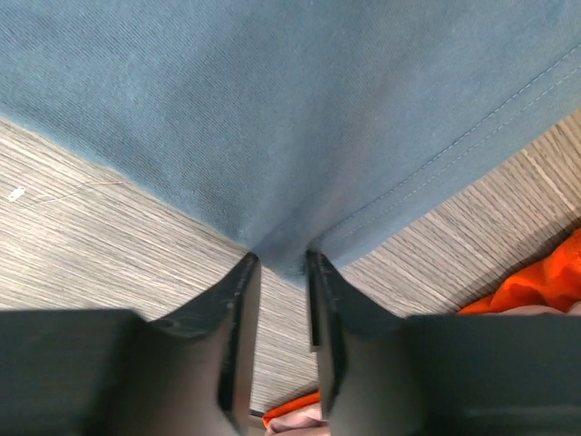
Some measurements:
How far would I have to move to get from the surface at x=302, y=242 to the surface at x=37, y=144 in a straight line?

9.7 centimetres

checking depth order, the surface at x=485, y=123 or the surface at x=391, y=264 nearer the camera?

the surface at x=485, y=123

Which is nearer in depth, the surface at x=172, y=262 or the surface at x=37, y=144?

the surface at x=37, y=144

